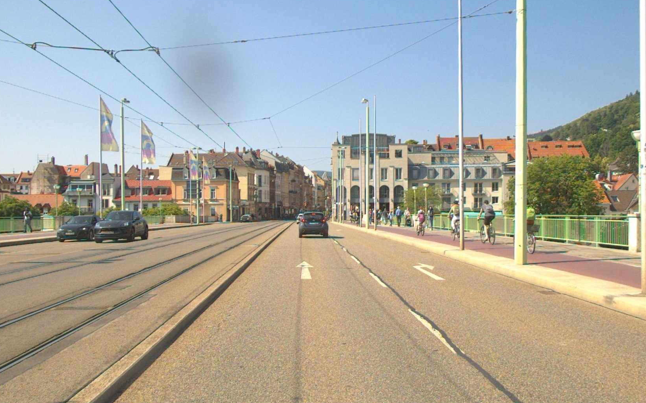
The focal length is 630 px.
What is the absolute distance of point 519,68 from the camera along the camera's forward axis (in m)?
16.2

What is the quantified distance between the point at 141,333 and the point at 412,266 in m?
11.3

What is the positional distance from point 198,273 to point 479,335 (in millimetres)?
8104

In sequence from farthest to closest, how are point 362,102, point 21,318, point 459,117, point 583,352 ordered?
point 362,102 > point 459,117 > point 21,318 > point 583,352

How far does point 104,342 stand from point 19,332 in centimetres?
147

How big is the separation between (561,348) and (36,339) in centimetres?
589

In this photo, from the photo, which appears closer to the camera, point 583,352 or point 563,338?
point 583,352

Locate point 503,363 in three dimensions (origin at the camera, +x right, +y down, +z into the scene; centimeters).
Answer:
(182, 156, 639)

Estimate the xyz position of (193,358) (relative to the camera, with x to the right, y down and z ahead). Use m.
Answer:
(-1.32, 1.53, 6.46)

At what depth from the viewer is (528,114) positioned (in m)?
16.2

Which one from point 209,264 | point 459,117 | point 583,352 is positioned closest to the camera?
point 583,352

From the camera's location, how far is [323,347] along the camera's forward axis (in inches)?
278

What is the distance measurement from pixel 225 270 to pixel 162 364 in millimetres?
8671

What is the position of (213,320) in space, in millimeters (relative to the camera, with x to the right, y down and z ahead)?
(-1499, 1565, 8690)

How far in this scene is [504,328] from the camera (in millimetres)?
8330

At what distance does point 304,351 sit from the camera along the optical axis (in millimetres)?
6851

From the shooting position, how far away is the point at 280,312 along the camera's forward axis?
9.48 meters

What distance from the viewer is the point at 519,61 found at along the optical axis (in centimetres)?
1627

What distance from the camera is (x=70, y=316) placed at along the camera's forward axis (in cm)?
865

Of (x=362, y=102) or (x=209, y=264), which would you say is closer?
(x=209, y=264)

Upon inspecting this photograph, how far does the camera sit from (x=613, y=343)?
743cm

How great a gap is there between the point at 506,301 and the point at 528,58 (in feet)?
25.4

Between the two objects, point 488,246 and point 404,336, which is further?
point 488,246
